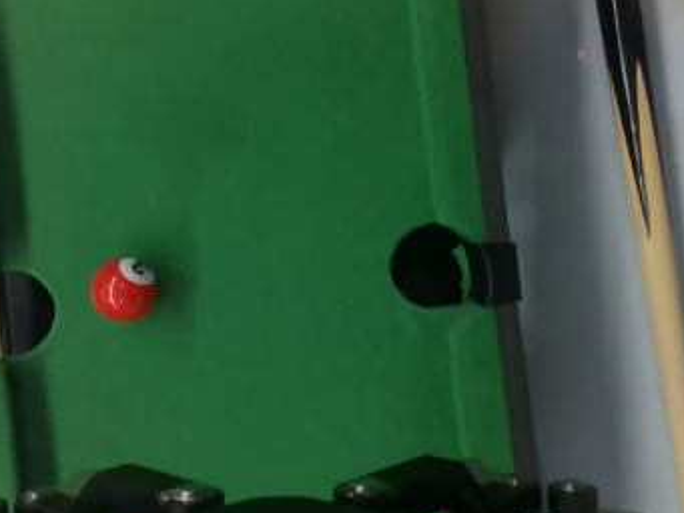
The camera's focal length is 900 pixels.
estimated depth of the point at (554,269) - 17 in
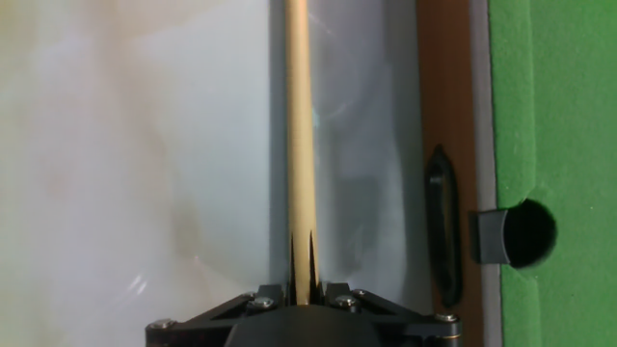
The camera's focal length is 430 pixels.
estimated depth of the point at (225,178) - 10 in
